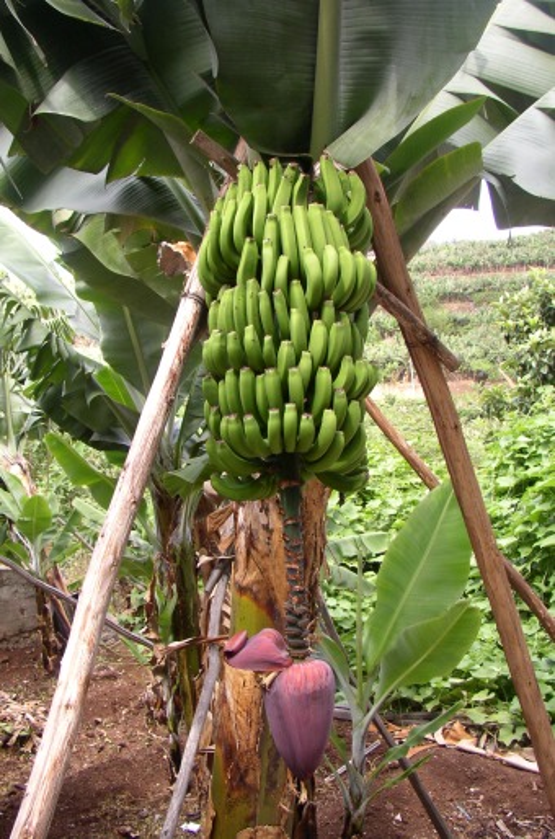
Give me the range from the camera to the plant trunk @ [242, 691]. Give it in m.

3.483

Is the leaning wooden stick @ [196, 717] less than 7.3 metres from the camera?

Yes.

